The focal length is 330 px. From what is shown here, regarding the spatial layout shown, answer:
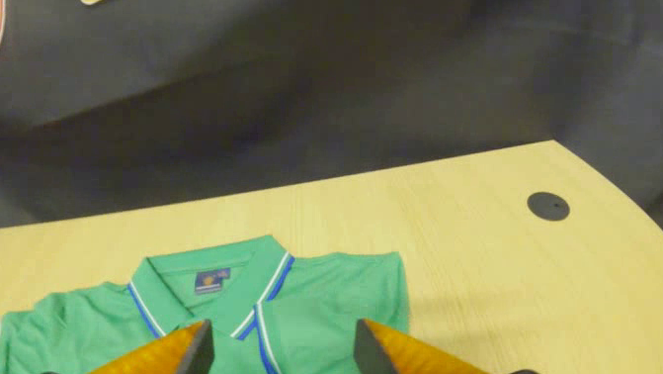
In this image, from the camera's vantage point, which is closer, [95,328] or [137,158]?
[95,328]

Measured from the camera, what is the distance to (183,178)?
1.441ft

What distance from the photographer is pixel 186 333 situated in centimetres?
11.8

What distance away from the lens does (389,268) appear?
0.272 metres

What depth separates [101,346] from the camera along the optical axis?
197mm

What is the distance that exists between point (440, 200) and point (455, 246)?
0.082 meters

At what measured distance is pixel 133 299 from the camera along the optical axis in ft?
0.823

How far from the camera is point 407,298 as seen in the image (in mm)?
241

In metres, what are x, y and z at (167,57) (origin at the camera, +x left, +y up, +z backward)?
(0.192, 0.180, -0.313)

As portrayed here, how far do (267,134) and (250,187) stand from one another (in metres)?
0.105

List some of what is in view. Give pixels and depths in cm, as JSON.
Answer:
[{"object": "shirt", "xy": [320, 300], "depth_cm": 24.7}]

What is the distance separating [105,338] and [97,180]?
0.334 metres

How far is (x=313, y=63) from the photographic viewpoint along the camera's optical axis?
13.50 inches

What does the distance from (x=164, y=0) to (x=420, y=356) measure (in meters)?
0.428

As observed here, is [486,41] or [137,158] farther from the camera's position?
[137,158]

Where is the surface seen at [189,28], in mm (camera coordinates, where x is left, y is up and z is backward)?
(157, 212, -294)

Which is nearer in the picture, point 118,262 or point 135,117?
point 118,262

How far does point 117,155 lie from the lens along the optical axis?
397 mm
